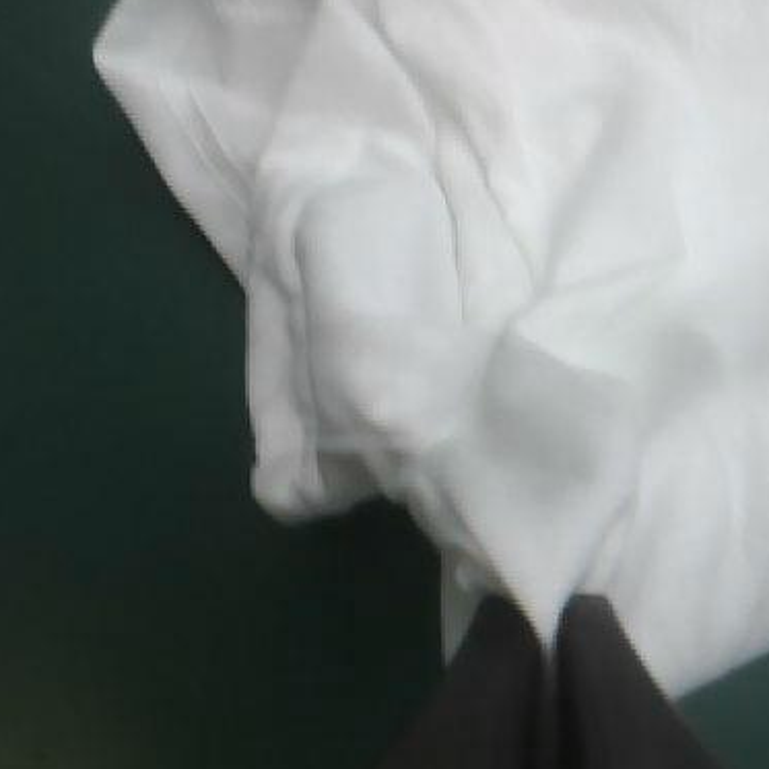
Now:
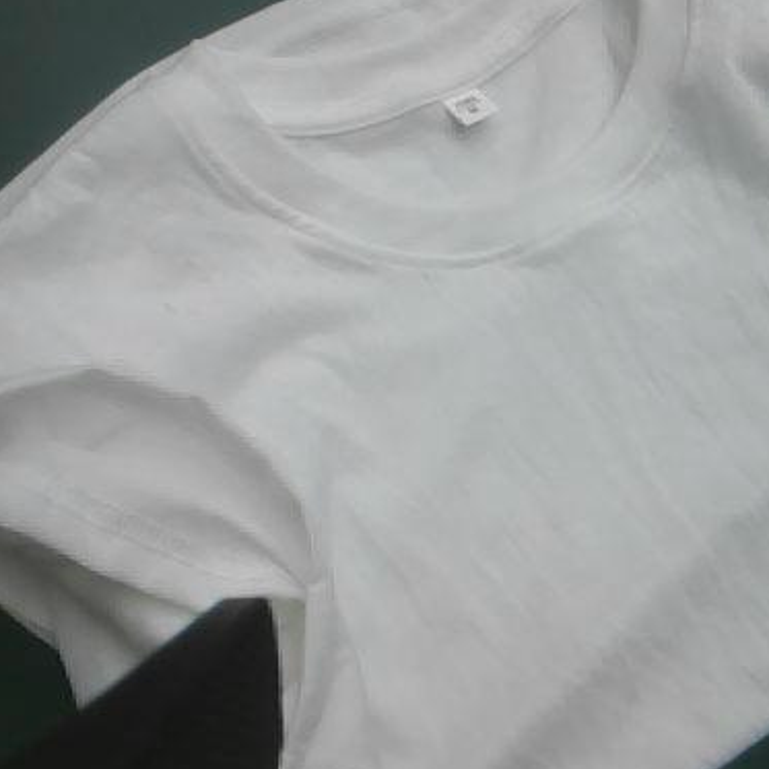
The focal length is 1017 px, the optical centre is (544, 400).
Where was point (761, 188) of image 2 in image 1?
out of view
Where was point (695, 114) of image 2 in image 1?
out of view
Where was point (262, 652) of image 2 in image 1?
on the gripper
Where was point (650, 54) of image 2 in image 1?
out of view
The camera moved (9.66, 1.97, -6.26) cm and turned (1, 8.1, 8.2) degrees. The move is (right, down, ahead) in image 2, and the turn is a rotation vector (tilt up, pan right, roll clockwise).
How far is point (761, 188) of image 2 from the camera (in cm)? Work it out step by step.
Same point in image 1: out of view, so can't triangulate
Depth by eye ≈ 38.6 cm
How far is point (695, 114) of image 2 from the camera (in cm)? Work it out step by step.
Same point in image 1: out of view, so can't triangulate
Depth by eye ≈ 38.5 cm
